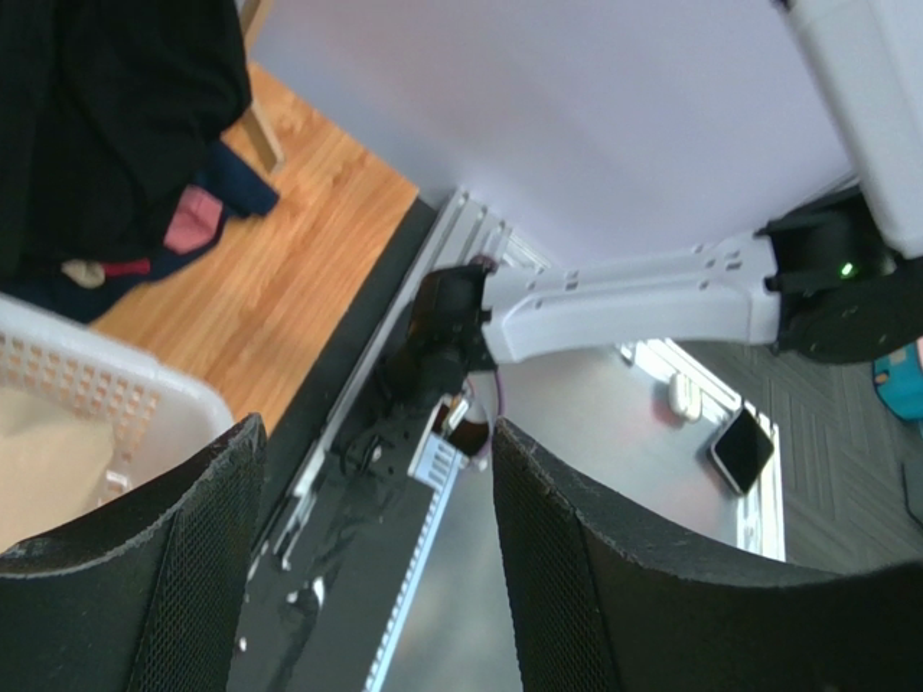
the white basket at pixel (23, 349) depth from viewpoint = 36.6 cm
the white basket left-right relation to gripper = Left
